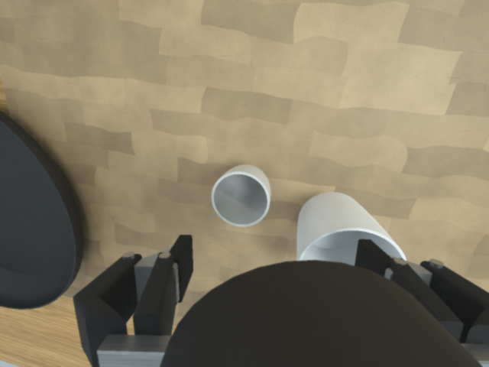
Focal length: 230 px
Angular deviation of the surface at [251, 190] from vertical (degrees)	89
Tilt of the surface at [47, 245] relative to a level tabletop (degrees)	0
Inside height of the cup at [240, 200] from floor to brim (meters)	0.045
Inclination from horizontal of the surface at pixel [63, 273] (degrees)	26
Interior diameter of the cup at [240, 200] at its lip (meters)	0.042
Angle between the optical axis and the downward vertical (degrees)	21
